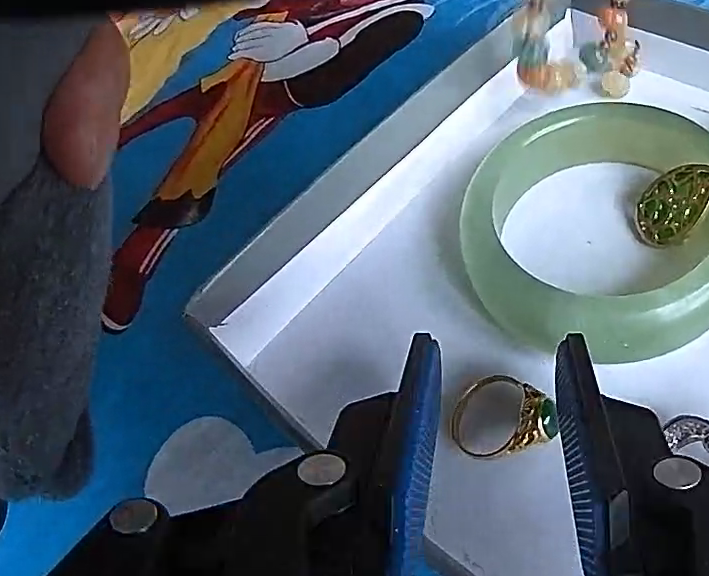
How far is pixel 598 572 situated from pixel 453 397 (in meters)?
0.085

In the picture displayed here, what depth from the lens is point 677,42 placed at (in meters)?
0.171

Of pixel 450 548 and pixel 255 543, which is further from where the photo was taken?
pixel 450 548

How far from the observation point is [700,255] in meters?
0.131

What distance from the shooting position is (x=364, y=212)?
17.8 centimetres

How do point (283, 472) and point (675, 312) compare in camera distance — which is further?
point (675, 312)

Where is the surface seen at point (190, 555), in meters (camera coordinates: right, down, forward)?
(-0.024, 0.036, 0.077)

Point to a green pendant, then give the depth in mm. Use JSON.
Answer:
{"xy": [677, 197], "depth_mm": 142}

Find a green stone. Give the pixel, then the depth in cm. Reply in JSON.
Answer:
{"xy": [502, 426], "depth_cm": 14.0}

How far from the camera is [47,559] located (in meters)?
0.163

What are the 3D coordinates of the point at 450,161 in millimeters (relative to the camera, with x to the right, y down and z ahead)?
(30, -40, 191)

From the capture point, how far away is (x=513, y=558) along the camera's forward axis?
4.81 inches

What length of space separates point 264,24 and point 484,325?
0.215m

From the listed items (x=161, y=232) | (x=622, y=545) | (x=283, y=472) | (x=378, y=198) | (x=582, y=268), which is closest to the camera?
(x=622, y=545)

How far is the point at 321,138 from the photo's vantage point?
227 mm

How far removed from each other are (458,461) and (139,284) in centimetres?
13.3

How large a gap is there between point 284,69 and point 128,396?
156 millimetres

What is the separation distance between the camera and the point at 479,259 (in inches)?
5.85

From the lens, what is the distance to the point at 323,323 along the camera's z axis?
174 mm

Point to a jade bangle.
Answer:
(590, 324)
